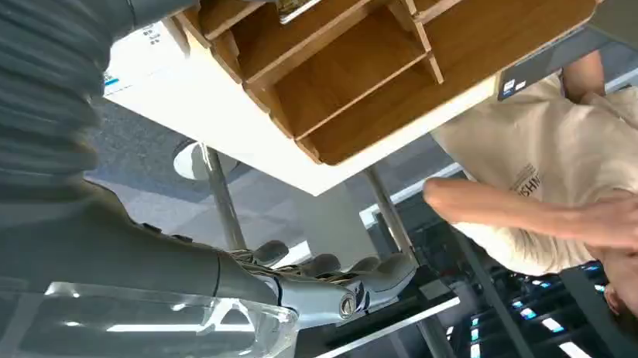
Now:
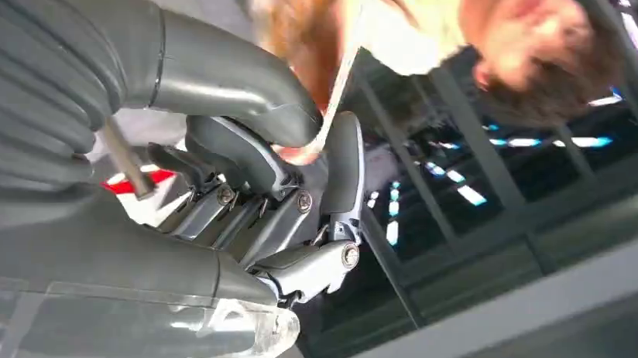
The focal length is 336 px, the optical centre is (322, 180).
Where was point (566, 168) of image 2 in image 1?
out of view
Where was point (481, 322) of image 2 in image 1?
out of view
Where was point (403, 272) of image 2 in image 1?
out of view
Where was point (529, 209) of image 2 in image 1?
out of view
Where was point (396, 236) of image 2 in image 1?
out of view
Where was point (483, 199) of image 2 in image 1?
out of view
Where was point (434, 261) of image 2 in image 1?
out of view
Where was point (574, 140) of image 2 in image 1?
out of view
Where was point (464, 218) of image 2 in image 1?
out of view
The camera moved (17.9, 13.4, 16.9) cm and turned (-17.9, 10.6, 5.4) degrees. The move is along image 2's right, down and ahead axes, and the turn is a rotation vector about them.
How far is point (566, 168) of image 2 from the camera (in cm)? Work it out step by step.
Match in image 1: out of view, so can't triangulate
Estimated depth ≈ 295.9 cm
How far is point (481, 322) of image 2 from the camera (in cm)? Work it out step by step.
Match in image 1: out of view, so can't triangulate
Estimated depth ≈ 285.2 cm
